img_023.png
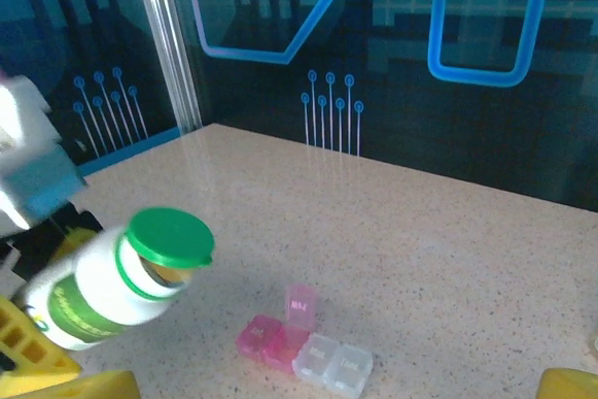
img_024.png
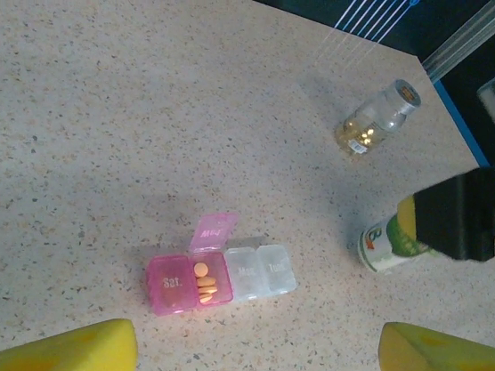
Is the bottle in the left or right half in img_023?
Left.

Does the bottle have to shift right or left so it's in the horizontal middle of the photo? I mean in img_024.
Left.

